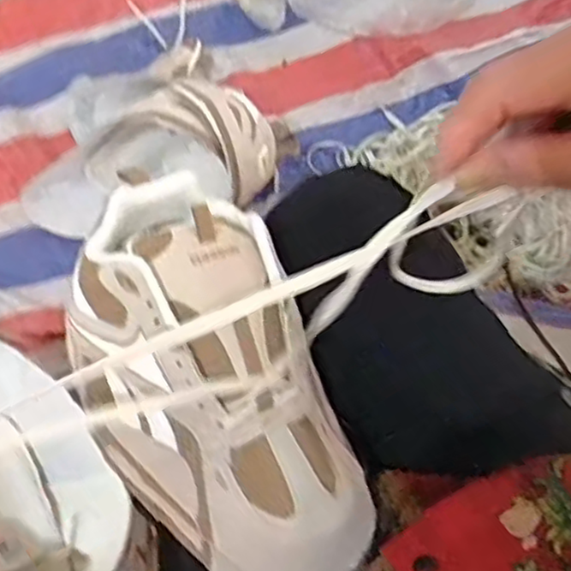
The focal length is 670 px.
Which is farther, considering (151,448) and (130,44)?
(130,44)

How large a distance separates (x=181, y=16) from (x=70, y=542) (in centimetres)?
66.7

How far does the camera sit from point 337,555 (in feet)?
1.304

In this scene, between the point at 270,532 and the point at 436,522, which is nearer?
the point at 436,522

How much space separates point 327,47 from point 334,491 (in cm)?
68.0

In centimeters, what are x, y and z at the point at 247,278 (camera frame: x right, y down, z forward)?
(-2.4, -0.4, 43.2)

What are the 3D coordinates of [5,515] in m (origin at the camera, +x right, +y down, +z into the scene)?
(-0.269, 0.221, 0.645)

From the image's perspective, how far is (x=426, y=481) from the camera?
1.479 feet

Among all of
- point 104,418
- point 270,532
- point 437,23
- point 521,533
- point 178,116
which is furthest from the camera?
point 437,23

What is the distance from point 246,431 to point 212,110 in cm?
42.5

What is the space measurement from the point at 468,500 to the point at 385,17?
704 mm

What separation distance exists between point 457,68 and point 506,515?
2.383 ft

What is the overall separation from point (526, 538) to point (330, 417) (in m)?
0.163

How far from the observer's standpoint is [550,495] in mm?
328

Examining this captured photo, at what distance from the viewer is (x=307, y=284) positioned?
30.8cm

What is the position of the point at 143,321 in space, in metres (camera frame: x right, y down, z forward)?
(-0.086, 0.022, 0.405)

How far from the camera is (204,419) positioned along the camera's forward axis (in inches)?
16.18

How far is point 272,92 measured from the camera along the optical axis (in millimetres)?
934

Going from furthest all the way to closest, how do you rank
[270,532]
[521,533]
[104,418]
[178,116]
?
1. [178,116]
2. [104,418]
3. [270,532]
4. [521,533]

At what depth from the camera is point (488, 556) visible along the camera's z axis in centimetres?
31.7

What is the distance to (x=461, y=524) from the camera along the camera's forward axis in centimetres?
33.4

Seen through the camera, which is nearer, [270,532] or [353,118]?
[270,532]

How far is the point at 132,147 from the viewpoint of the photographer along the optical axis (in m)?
0.822
